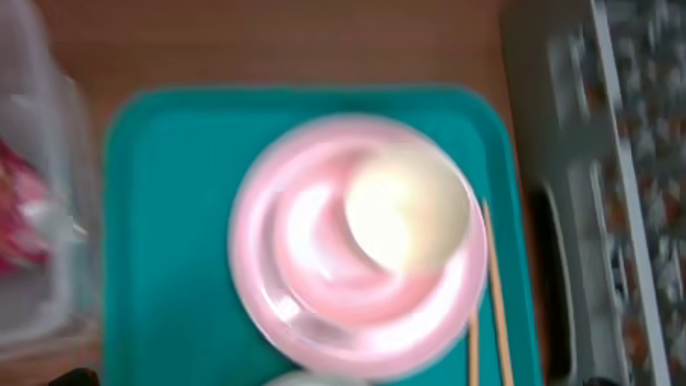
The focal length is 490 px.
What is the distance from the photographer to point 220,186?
1.179ft

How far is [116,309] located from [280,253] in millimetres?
113

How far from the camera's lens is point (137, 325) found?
32.7 centimetres

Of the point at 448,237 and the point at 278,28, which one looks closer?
the point at 448,237

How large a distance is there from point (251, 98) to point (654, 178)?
1.114 ft

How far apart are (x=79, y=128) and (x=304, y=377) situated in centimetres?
23.3

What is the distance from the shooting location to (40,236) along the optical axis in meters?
0.301

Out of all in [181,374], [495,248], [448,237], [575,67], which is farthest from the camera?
[495,248]

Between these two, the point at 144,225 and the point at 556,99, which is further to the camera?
the point at 556,99

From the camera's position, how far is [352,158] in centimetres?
36.5

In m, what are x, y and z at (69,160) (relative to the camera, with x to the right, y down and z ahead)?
(-0.184, -0.022, 0.331)

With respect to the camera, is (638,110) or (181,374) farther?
(638,110)

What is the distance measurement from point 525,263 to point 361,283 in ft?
0.460

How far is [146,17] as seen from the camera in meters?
0.383

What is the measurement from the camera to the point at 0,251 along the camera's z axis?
11.25 inches

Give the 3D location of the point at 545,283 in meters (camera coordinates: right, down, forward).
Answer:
(0.163, 0.073, 0.393)

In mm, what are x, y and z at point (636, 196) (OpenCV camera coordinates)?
(184, 3, 307)

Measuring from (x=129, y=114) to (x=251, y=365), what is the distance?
0.193m

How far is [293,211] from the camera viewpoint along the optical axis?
352mm

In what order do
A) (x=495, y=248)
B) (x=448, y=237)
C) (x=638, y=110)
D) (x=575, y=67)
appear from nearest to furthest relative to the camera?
(x=448, y=237) < (x=575, y=67) < (x=495, y=248) < (x=638, y=110)

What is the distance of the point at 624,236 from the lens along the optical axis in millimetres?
316

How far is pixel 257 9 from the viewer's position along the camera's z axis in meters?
0.401
